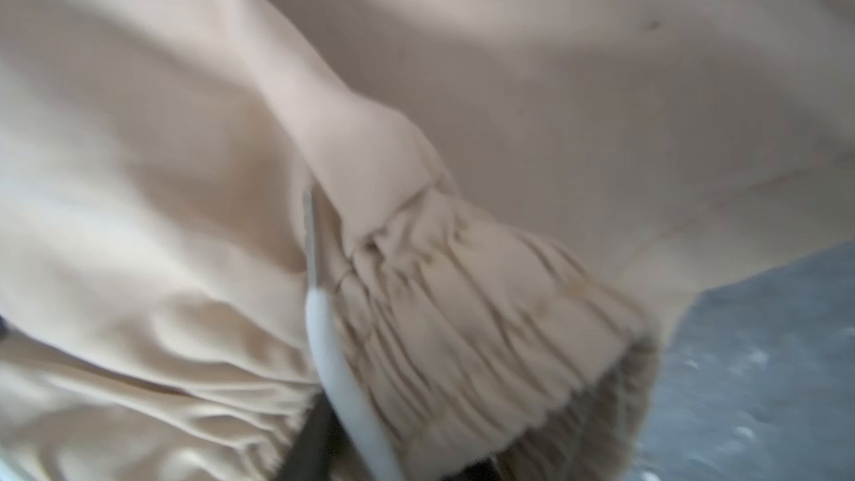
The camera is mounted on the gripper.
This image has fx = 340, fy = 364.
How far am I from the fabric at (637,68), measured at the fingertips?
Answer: 4.5 inches in a straight line.
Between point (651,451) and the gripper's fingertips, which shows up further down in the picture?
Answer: In the picture, point (651,451) appears further down.
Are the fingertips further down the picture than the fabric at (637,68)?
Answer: Yes.
